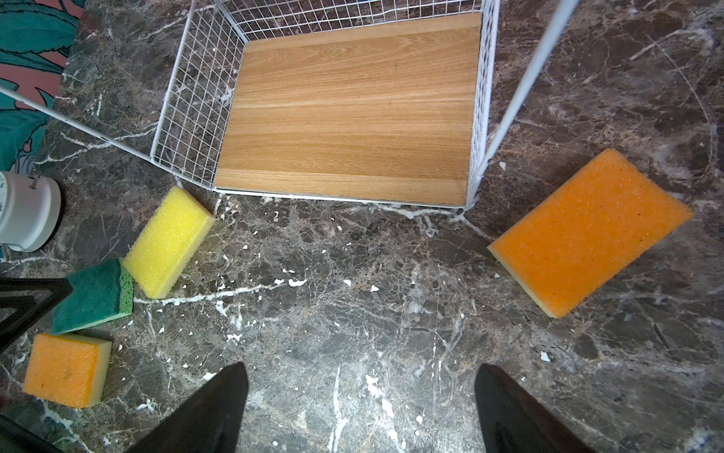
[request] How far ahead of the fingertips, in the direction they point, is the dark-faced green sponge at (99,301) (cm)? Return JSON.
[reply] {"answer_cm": 19.6}
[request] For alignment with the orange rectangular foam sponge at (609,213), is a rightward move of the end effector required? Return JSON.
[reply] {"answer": true}
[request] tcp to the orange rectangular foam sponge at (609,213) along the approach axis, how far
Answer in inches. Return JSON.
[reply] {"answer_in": 4.6}
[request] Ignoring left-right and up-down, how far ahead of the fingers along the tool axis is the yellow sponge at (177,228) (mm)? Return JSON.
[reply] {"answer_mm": 219}
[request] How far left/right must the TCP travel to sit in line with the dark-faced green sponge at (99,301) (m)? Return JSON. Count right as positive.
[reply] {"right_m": -0.329}
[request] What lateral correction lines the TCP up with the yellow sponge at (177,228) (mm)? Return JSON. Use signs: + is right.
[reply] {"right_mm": -217}
